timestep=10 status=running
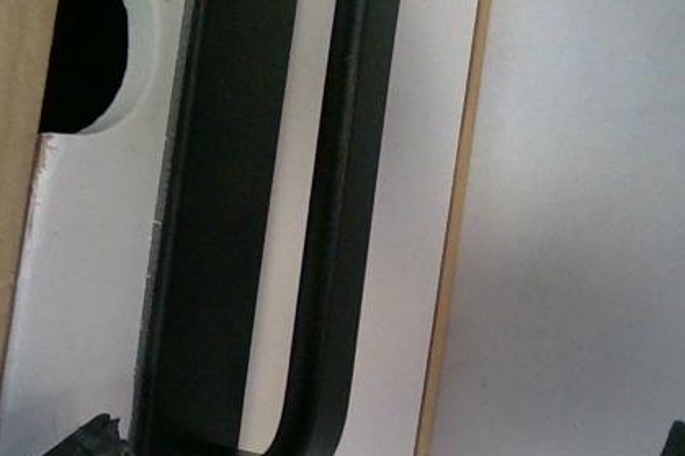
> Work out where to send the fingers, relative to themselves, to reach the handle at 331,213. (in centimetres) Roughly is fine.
1 centimeter to the left, then 3 centimeters up, then 3 centimeters forward
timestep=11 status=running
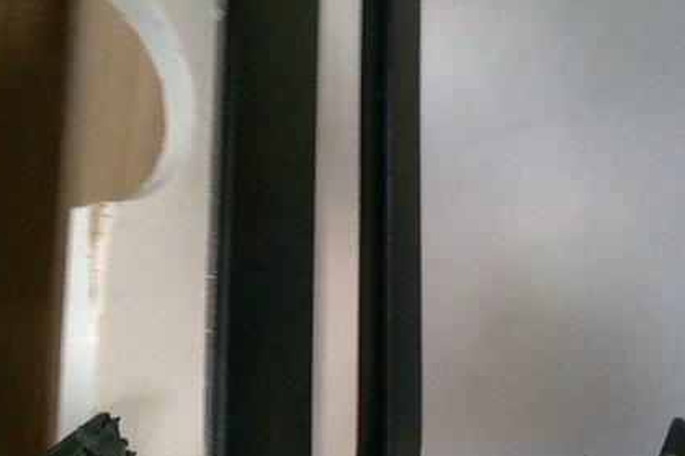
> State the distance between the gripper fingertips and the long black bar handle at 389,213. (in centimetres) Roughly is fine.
~3 centimeters
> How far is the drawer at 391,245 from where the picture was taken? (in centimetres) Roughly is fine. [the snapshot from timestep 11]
~10 centimeters
